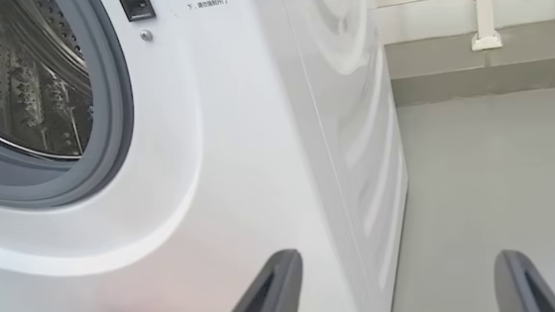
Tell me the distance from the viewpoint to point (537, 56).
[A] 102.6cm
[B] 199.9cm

[A]

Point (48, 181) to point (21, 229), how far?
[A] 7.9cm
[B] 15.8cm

[A]

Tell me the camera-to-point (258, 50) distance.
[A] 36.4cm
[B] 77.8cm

[A]

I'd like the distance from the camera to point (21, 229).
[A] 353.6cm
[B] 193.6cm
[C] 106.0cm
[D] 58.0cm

[D]

